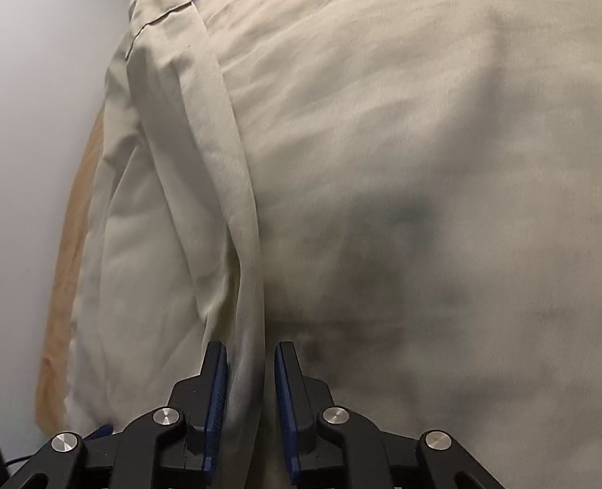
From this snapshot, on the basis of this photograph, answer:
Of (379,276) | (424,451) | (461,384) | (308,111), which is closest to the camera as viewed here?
(424,451)

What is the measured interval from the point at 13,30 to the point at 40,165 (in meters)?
0.229

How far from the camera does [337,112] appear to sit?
0.468ft

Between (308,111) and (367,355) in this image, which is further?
(308,111)

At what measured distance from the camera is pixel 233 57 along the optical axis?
8.23 inches

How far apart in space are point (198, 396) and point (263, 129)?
133 millimetres

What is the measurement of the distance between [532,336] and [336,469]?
0.220 feet

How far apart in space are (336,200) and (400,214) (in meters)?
0.027

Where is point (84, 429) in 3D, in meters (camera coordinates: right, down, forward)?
(-0.158, 0.138, 0.186)

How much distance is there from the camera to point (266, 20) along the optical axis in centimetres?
19.9

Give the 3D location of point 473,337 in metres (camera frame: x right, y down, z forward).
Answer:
(0.054, 0.027, 0.091)

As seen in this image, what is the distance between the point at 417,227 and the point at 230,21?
0.764ft

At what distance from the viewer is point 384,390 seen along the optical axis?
0.104 meters

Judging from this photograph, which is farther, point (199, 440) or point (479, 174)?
point (479, 174)

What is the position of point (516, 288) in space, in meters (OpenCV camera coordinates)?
(0.066, 0.012, 0.087)

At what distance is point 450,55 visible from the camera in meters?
0.114

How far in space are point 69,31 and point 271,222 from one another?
1.624 feet

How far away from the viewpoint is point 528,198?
3.50 inches

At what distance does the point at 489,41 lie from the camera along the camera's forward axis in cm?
10.4

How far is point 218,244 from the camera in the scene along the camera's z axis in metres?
0.142

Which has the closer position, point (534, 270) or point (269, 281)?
point (534, 270)

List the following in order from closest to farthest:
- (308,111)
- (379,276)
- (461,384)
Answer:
(461,384) → (379,276) → (308,111)

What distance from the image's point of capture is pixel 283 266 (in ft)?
0.460
